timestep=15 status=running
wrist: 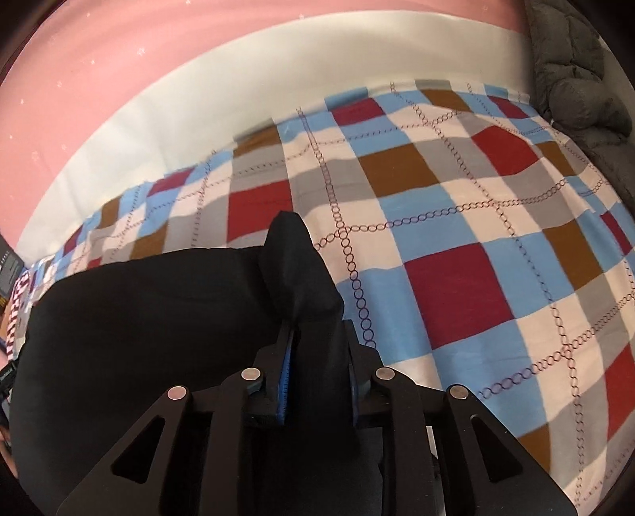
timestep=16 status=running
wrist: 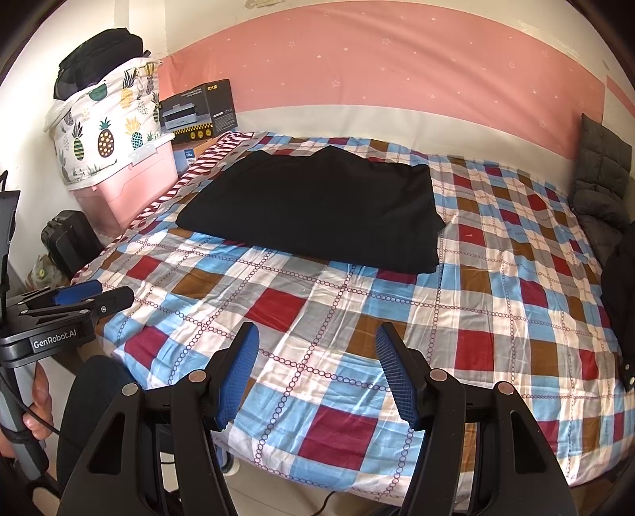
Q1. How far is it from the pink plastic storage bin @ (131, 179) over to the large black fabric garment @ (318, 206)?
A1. 69.9 centimeters.

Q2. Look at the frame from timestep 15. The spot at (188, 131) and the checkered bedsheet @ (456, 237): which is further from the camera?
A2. The spot at (188, 131).

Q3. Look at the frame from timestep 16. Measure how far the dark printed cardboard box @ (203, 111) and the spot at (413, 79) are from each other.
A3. 83.4 centimeters.

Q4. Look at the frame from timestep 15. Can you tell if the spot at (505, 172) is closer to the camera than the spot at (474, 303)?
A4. No.

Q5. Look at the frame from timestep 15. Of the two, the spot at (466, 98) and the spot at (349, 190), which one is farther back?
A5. The spot at (466, 98).

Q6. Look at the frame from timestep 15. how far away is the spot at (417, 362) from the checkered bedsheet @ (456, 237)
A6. 10.4 centimeters.

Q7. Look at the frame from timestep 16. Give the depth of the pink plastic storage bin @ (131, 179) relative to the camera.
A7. 62.4 centimeters.

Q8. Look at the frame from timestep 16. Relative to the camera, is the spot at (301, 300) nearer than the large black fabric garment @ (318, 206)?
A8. Yes.

